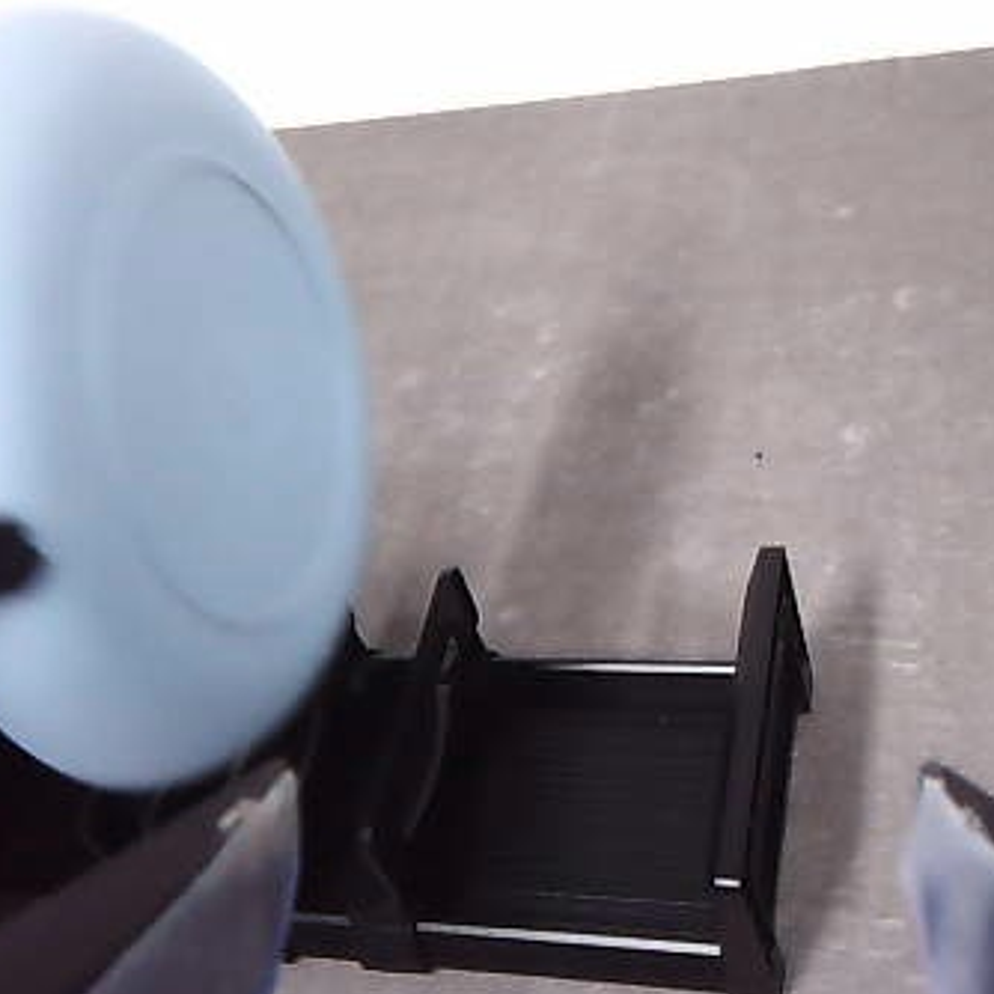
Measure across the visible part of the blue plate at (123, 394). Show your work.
Real size ~ 16.5 cm
Opposite edges: (8, 15), (199, 777)
Size in pixels = sqrt((199 - 8)**2 + (777 - 15)**2) = 786 px
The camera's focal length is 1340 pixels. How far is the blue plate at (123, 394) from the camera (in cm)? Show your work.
Depth = focal length * real size / size in pixels = 1340 * 16.5 / 786 = 28.1 cm
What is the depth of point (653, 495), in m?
0.556
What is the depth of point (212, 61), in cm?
80.0
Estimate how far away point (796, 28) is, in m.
0.724
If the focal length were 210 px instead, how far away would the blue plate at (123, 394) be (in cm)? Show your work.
Depth = focal length * real size / size in pixels = 210 * 16.5 / 786 = 4.4 cm
